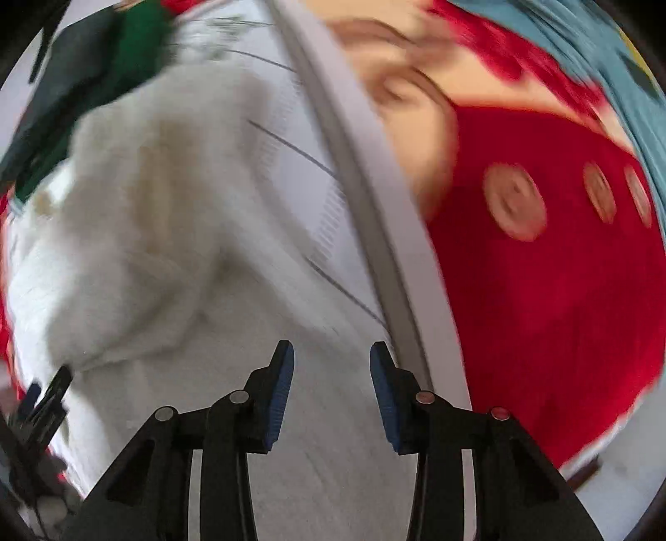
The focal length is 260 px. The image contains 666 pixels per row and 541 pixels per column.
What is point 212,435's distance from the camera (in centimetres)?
5.2

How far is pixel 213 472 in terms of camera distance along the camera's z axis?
42 millimetres

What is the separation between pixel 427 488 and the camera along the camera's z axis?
0.039 m

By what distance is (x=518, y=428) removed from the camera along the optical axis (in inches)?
1.96

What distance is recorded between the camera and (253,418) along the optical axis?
0.208 feet

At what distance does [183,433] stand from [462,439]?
0.076 metres

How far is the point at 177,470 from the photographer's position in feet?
0.139

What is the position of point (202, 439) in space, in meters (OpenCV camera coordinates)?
(-0.035, 0.043, 0.054)

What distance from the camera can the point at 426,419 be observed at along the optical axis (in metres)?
0.062

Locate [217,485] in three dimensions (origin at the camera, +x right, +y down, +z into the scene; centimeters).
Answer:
(-2.4, 4.4, 3.8)

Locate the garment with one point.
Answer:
[124, 232]

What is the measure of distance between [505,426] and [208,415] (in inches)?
3.36

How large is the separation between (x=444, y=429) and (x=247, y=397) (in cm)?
5.7

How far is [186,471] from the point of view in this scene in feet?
0.149

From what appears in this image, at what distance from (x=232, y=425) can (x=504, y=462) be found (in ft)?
0.236
